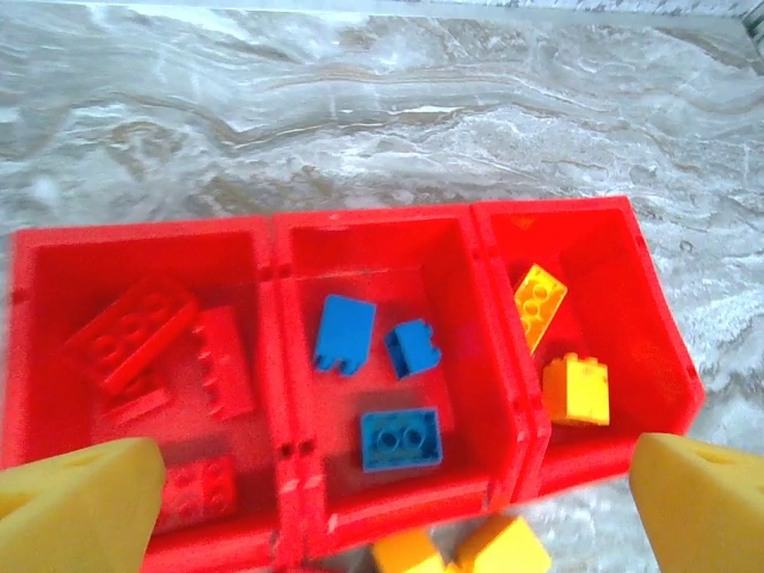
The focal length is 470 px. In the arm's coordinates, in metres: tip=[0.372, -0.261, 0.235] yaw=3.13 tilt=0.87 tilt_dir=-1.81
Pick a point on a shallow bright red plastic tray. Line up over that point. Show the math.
Shallow bright red plastic tray: at (370, 216)
Going straight down, the gripper lands at: (320, 472)
Offset right in the picture ≈ 0.021 m
Offset up in the picture ≈ 0.136 m
Picture right, in the arm's axes = (cos(yaw), sin(yaw)) = (cos(3.13), sin(3.13)) = (-1.000, 0.012)
Picture up, in the arm's axes = (-sin(yaw), cos(yaw)) = (-0.012, -1.000)
Move = offset right × picture right + offset up × picture up = 0.021 × (-1.000, 0.012) + 0.136 × (-0.012, -1.000) = (-0.023, -0.136) m
Target = tip + move = (0.372, -0.261) + (-0.023, -0.136) = (0.349, -0.397) m
Length of the move = √((-0.023)² + (-0.136)²) = 0.138 m
Lined up to begin with (within 0.02 m)? 0.138 ≥ 0.02, so no
